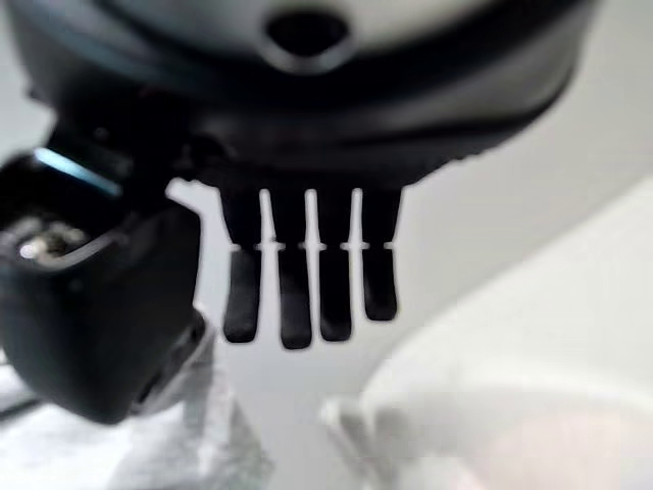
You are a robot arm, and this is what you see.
What's the depth of point column 398, row 181 in this frame?

8cm

the depth at point column 373, row 329?

54cm

What distance separates point column 343, row 374 from the camera?

52cm

Relative to the camera, is point column 83, row 261 nearer than point column 316, row 401? Return a boolean.

True

